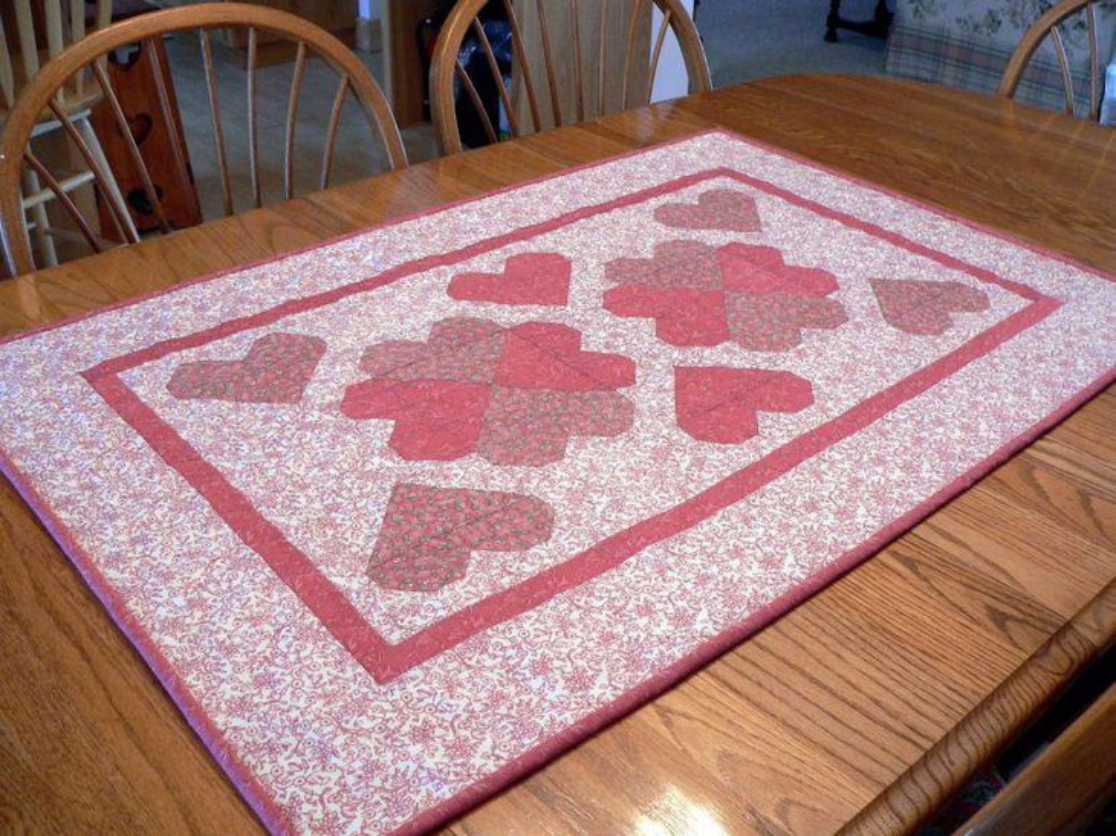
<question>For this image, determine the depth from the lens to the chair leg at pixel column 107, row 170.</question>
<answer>297.3 cm.</answer>
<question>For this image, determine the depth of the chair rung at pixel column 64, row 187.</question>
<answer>301.8 cm.</answer>
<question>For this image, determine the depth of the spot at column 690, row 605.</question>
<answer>171.8 cm.</answer>
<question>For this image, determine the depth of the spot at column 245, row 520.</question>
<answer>176.8 cm.</answer>
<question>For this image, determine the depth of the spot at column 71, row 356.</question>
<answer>192.7 cm.</answer>
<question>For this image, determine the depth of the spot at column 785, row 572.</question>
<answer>174.8 cm.</answer>
